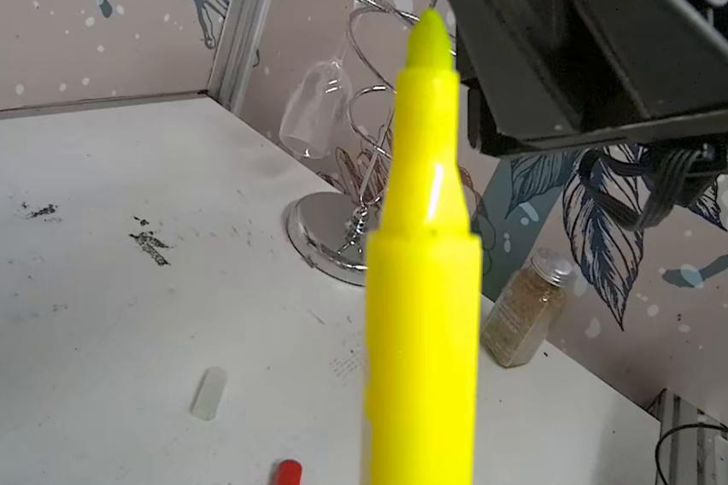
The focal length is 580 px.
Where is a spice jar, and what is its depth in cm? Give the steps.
Position in the image: (532, 298)
Opposite edges: (496, 360), (561, 252)
Size in pixels = √((561 − 496)² + (360 − 252)²) = 126 px
Physical size ≈ 12.3 cm
Distance = focal length × physical size ÷ size in pixels = 580 × 12.3 ÷ 126 = 56.6 cm
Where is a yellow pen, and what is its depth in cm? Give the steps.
Position in the image: (424, 252)
Opposite edges: (368, 375), (475, 379)
Size in pixels = √((475 − 368)² + (379 − 375)²) = 107 px
Physical size ≈ 1.3 cm
Distance = focal length × physical size ÷ size in pixels = 580 × 1.3 ÷ 107 = 7.0 cm
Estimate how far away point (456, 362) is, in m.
0.066
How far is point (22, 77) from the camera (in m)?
0.625
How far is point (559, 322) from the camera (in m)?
0.742
